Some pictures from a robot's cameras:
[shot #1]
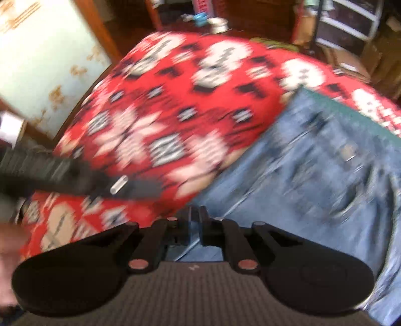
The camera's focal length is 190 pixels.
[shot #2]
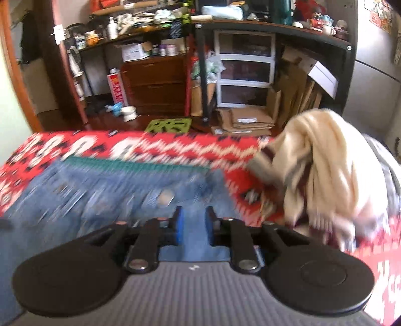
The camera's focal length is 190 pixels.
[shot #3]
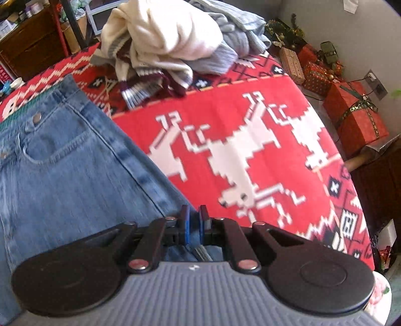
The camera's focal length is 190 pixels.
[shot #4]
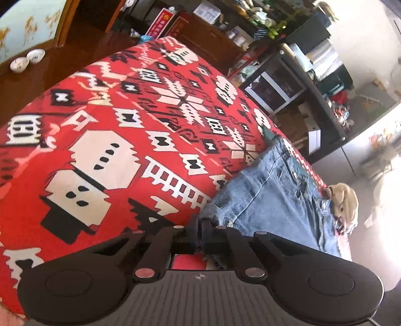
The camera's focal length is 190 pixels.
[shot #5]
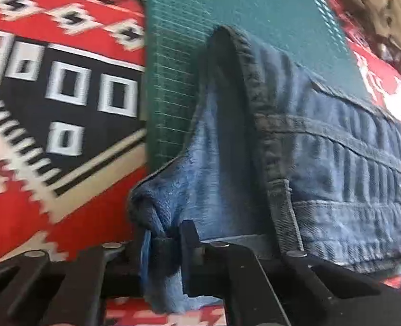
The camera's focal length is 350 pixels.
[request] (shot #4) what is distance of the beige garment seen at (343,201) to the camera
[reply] 52.1 centimeters, roughly.
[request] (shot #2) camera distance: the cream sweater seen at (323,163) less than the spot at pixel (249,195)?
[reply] Yes.
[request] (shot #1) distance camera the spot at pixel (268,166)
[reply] About 17.6 centimeters from the camera.
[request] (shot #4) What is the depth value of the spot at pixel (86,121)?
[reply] Depth: 14.6 centimeters.
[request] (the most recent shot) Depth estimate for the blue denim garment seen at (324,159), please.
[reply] Approximately 23.0 centimeters.
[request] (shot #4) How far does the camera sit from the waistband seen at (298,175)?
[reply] About 38.8 centimeters.
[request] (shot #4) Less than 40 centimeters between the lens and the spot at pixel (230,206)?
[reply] Yes.
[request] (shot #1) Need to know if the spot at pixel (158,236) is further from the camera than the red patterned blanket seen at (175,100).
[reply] No.
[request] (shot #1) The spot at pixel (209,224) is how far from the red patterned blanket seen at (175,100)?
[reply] Straight line: 19.8 centimeters.
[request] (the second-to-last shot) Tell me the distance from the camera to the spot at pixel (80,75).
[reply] Approximately 16.0 centimeters.
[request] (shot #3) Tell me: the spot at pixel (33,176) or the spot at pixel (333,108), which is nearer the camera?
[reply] Closer: the spot at pixel (33,176)
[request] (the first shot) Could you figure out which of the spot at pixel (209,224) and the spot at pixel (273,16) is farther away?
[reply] The spot at pixel (273,16) sits farther back.
